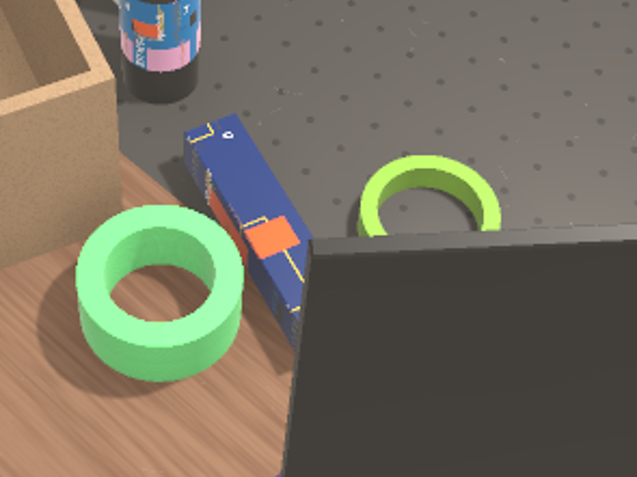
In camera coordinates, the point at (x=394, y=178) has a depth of 45 inches.
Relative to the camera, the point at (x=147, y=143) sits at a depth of 46 inches.
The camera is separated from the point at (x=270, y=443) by 41 inches.
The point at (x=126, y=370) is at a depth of 41 inches.
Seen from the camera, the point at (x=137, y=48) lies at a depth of 45 inches.
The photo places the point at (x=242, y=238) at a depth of 43 inches.
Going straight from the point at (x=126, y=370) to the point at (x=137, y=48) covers 10 inches.
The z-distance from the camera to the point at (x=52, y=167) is 40 inches.
